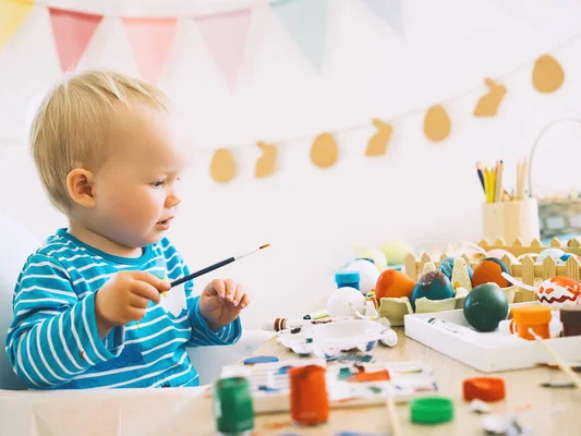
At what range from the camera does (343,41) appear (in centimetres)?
196

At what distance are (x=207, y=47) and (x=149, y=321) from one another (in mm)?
1415

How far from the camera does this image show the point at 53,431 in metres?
0.67

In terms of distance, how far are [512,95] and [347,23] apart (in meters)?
0.61

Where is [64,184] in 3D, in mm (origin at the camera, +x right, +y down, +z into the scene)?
(-363, -53, 916)

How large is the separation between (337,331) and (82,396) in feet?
1.05

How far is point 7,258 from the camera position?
92 centimetres

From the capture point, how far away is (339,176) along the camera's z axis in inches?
79.2

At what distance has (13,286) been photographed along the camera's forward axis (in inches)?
36.0

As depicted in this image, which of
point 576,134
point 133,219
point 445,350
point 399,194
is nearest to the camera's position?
point 445,350

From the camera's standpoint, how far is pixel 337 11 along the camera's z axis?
195 centimetres

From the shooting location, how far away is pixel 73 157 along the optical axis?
2.97 feet

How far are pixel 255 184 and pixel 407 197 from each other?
572mm

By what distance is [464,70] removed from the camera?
1.77 meters

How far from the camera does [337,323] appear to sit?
0.76 m

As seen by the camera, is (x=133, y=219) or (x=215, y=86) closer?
(x=133, y=219)

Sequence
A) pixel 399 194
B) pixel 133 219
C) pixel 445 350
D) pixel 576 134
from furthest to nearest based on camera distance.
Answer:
pixel 399 194, pixel 576 134, pixel 133 219, pixel 445 350

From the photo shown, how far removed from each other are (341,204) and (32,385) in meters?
1.37

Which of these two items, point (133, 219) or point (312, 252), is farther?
point (312, 252)

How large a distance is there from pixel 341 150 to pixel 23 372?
1434mm

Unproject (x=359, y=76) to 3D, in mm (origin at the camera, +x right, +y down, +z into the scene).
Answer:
(236, -485, 1953)

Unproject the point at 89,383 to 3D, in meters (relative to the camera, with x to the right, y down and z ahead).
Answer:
(-0.29, 0.24, 0.84)
